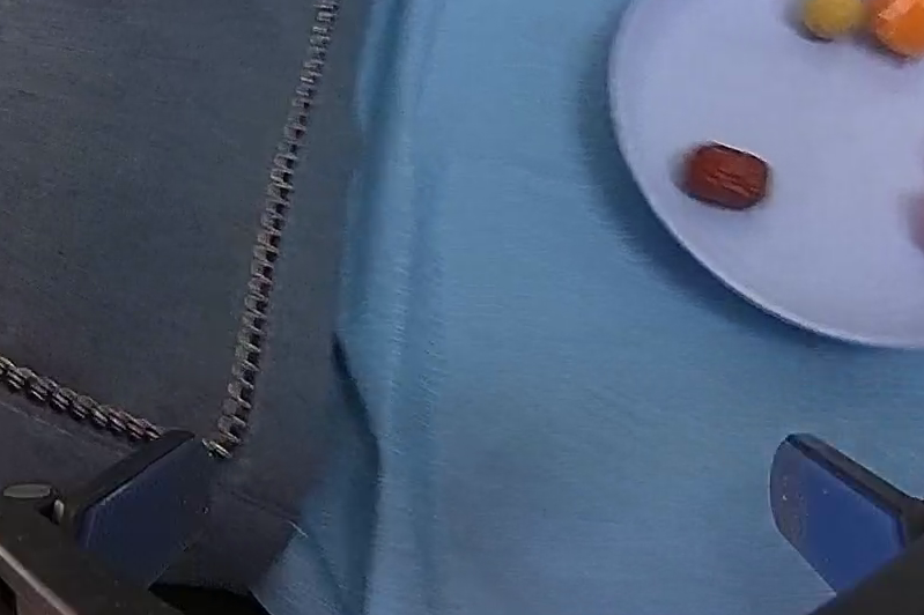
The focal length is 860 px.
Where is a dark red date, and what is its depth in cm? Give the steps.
Pixel: (725, 175)
Edge pixels: (680, 164), (768, 190)
Apparent size = √((768 - 680)² + (190 - 164)²) = 92 px
Physical size ≈ 3.4 cm
Depth = focal length × physical size / apparent size = 860 × 3.4 / 92 = 31.8 cm
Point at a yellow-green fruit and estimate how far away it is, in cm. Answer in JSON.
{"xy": [832, 7], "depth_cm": 33.9}
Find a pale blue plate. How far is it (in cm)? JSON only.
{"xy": [708, 86], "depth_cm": 33.7}
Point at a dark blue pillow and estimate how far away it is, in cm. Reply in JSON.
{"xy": [60, 109], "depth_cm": 19.8}
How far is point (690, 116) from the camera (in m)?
0.330
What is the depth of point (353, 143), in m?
0.328
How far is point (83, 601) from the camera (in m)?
0.069
